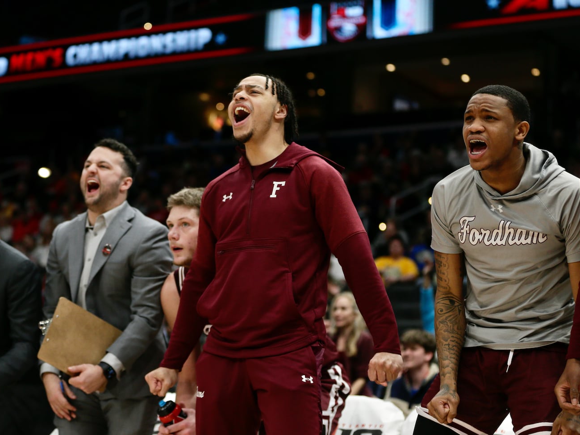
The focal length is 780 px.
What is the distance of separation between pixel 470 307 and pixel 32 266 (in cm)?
262

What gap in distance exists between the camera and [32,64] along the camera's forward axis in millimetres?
12498

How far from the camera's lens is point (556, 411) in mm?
2873

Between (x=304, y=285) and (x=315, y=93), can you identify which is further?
(x=315, y=93)

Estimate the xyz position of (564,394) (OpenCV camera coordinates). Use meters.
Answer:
(0.99, 0.63, 2.79)

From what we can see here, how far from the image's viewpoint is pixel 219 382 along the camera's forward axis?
10.2 feet

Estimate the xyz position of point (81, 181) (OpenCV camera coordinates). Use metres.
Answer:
(-1.17, -0.20, 4.41)

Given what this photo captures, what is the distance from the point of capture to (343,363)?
22.2 feet

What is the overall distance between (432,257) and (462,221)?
7000 millimetres

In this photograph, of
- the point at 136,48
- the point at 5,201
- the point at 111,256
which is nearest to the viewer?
the point at 111,256

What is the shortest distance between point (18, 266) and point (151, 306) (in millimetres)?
912

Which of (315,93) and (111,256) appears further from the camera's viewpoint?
(315,93)

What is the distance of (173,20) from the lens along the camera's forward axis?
16907 millimetres

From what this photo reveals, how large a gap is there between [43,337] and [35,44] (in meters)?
9.29

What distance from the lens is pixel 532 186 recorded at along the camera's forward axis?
3.11 metres

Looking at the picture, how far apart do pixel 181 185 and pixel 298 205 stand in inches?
501

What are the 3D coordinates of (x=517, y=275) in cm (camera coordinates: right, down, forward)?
(90, 23, 307)

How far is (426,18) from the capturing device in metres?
9.74

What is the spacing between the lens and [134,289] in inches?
165

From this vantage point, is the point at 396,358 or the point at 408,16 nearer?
the point at 396,358

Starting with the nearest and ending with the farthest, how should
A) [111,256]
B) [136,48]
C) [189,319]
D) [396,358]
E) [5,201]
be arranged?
[396,358], [189,319], [111,256], [136,48], [5,201]

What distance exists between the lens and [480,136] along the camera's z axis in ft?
10.3

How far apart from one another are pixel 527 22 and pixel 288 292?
23.1ft
